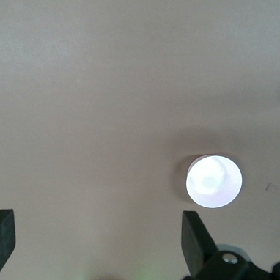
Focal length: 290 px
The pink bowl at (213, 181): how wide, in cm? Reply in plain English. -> Looks like 12.2 cm.
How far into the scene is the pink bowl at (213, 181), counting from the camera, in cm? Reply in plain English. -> The depth is 64.2 cm.
